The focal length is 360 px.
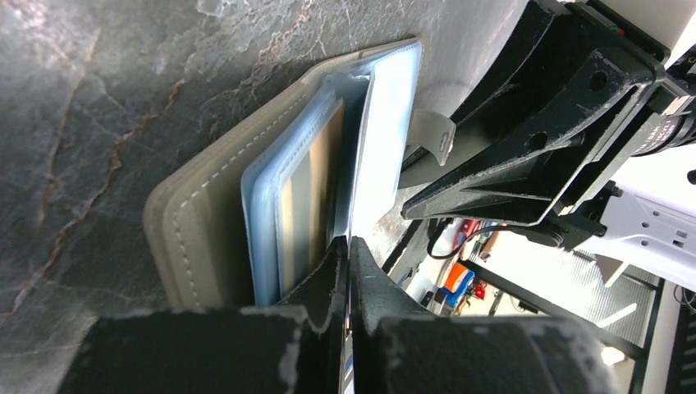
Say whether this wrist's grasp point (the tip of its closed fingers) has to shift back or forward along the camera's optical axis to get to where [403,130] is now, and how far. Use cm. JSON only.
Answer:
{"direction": "forward", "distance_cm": 2.8}

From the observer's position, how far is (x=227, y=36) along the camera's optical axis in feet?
0.267

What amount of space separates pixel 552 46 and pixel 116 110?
0.601 ft

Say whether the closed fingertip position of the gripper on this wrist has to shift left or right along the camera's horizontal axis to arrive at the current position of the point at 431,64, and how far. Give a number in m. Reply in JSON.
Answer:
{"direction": "right", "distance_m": 0.045}

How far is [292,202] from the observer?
10.0 cm

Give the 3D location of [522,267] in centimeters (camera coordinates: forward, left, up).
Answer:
(366.2, -174.2, -70.8)

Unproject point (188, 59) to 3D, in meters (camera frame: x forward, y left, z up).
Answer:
(0.076, 0.035, 0.030)

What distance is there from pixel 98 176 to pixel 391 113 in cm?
11.8

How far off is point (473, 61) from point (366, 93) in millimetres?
176

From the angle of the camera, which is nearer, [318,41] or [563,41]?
[318,41]

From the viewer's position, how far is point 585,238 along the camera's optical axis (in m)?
0.359

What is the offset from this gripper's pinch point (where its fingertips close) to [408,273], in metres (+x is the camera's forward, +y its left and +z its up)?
(0.250, -0.063, -0.066)

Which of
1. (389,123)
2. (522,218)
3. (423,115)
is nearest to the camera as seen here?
(389,123)

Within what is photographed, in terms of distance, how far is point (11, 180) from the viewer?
0.192ft

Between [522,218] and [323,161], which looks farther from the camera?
[522,218]

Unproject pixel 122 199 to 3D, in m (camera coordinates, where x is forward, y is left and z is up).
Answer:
(0.077, 0.050, 0.000)

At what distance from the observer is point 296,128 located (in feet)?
0.334

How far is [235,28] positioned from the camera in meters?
0.082

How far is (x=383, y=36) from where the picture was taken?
0.463ft

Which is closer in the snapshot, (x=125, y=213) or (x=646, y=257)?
(x=125, y=213)

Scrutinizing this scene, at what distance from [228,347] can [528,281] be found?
160.17 inches

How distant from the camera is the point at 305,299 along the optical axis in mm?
83

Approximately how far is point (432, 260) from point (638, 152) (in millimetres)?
380

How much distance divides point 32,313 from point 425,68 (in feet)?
0.611

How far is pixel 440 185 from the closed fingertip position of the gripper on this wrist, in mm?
69

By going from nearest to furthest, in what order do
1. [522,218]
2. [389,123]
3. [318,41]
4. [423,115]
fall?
[318,41]
[389,123]
[423,115]
[522,218]

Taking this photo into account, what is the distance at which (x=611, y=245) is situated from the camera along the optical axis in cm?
35.5
